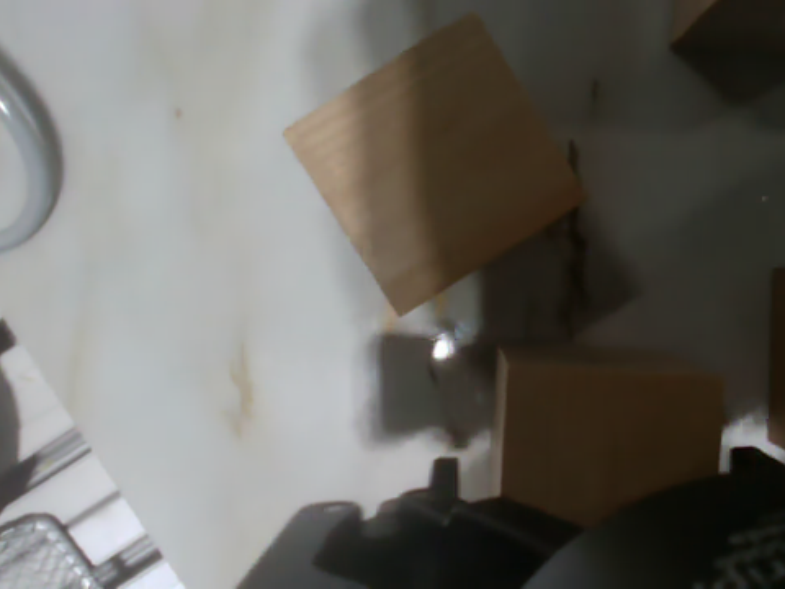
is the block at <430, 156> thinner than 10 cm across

yes

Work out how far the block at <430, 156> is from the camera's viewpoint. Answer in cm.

19.4

